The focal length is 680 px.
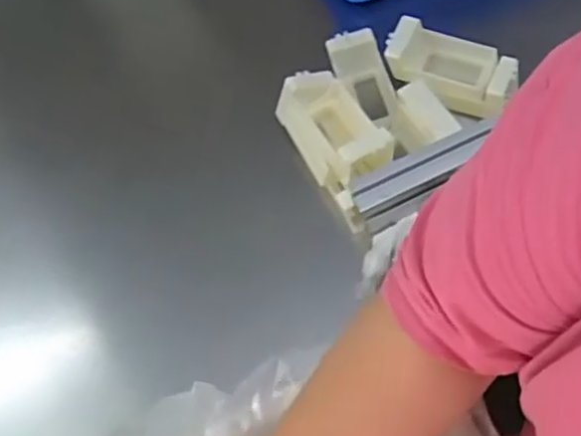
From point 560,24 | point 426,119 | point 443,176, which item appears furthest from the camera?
point 560,24

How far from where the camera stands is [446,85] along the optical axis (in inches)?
26.51

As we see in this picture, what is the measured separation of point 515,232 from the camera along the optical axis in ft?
0.87

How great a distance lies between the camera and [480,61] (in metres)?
0.67

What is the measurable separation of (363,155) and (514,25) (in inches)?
15.06

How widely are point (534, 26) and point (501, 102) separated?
272mm

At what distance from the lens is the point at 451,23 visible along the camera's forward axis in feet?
2.72

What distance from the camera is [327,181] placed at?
25.75 inches

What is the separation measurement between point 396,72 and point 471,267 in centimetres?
44.3

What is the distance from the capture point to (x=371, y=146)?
60.4 cm

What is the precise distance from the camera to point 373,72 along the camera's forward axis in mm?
734

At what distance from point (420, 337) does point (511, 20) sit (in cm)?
63.1

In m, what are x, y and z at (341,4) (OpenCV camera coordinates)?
(0.062, -0.257, 0.803)

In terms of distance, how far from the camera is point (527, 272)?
266 mm

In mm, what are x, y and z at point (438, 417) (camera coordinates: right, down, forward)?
(78, 102, 357)

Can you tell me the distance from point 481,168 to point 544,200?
2.19 inches

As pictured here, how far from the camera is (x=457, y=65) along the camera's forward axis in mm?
695

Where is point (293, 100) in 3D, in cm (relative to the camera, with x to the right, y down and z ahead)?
(0.6, -11.4, 66.1)

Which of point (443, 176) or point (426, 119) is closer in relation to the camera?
point (443, 176)

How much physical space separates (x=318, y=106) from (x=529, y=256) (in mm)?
437

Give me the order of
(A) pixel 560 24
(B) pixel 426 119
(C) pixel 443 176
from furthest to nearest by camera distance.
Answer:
(A) pixel 560 24, (B) pixel 426 119, (C) pixel 443 176

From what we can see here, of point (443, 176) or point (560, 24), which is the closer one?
point (443, 176)

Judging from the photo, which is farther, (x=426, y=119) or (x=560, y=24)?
(x=560, y=24)
